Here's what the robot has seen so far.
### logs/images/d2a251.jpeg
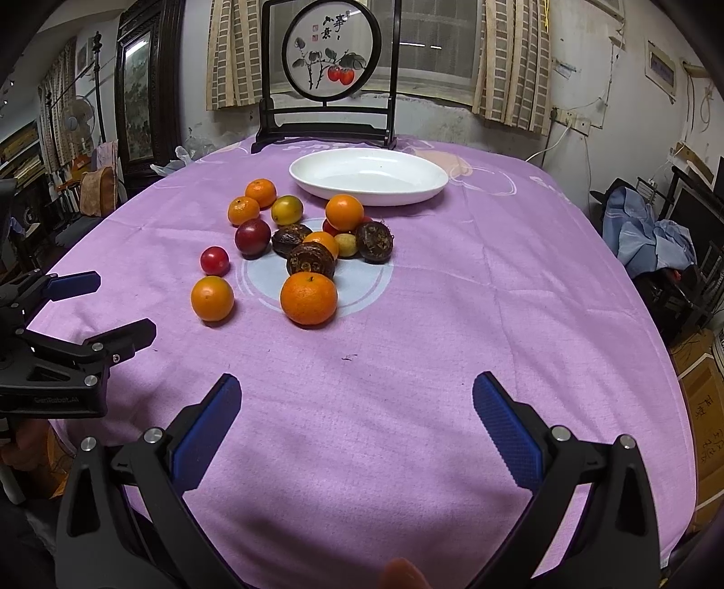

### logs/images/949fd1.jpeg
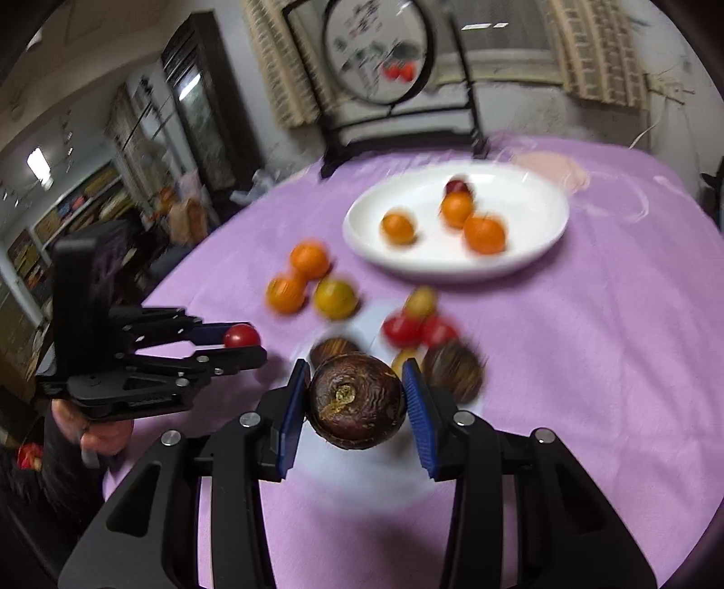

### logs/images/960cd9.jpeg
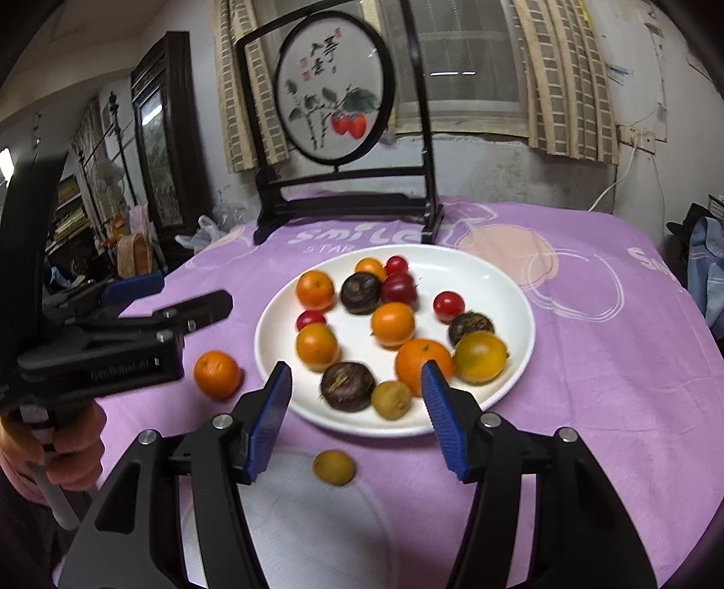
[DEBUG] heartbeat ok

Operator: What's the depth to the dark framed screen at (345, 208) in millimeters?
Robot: 507 mm
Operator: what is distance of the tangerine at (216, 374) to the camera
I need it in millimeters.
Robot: 215 mm
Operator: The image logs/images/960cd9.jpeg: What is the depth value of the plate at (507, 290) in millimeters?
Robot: 251 mm
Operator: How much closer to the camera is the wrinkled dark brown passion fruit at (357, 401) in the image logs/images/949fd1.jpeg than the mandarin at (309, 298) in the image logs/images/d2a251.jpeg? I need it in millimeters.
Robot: 98 mm
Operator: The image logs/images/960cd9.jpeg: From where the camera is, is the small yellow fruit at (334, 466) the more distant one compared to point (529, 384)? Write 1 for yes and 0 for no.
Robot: 0
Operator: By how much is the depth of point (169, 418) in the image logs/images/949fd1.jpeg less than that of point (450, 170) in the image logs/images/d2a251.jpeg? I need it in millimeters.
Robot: 295 mm
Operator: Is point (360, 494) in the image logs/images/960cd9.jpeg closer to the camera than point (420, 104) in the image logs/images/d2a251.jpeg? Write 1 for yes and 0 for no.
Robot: 1
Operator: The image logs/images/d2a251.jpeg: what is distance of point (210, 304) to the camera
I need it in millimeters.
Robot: 196 mm
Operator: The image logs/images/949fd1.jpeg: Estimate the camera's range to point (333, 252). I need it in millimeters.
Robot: 334 mm
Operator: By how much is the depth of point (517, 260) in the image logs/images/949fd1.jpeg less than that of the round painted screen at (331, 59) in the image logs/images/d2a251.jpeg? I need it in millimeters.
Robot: 293 mm
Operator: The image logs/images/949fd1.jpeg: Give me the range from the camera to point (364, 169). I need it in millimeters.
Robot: 535 mm
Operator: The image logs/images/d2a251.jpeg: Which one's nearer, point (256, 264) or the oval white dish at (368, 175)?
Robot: Point (256, 264)
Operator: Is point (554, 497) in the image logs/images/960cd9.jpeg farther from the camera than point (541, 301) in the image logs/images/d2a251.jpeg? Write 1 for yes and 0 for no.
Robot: 0
